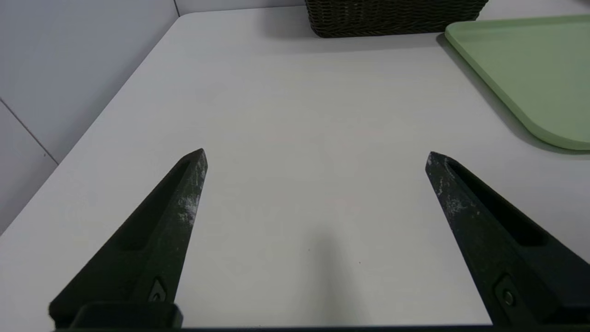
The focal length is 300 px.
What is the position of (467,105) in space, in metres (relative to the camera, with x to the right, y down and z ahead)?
(0.174, -0.063, 0.296)

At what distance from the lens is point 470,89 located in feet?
1.04

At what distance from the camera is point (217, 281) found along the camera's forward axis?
7.19 inches

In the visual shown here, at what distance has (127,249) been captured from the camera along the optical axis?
73mm

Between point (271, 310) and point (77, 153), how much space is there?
0.24m

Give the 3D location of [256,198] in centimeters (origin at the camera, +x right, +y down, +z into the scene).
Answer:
(-2.9, 2.3, 22.8)

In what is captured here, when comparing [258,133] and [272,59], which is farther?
[272,59]

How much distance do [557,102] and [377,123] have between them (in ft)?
0.59

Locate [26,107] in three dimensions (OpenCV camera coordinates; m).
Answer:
(-0.236, -0.053, 0.259)

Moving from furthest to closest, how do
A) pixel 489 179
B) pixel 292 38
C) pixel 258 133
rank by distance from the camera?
1. pixel 292 38
2. pixel 258 133
3. pixel 489 179

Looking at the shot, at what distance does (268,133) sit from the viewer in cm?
28.4

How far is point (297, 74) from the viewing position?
0.36 metres

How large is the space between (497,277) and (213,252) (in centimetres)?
16.2

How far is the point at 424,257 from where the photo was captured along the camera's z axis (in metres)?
0.18

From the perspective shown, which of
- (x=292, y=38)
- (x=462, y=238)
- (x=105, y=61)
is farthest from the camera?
(x=292, y=38)

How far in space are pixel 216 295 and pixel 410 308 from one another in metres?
0.11

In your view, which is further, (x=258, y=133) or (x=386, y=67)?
(x=386, y=67)

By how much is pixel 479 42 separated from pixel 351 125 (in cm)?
25.5

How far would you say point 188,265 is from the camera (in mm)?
192

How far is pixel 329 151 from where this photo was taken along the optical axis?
0.854 feet

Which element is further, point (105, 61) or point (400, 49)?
point (400, 49)

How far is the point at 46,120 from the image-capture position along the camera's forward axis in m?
0.28

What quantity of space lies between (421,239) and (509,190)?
0.09 metres
